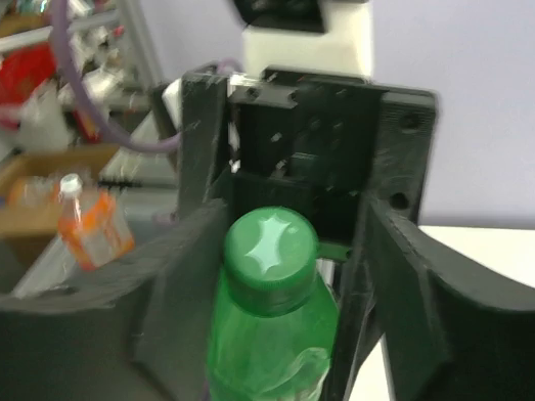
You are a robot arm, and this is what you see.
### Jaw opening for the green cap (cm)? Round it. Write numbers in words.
three centimetres

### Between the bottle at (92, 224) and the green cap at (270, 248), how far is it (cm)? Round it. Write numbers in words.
seventy-two centimetres

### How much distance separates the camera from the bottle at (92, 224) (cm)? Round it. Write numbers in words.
seventy-six centimetres

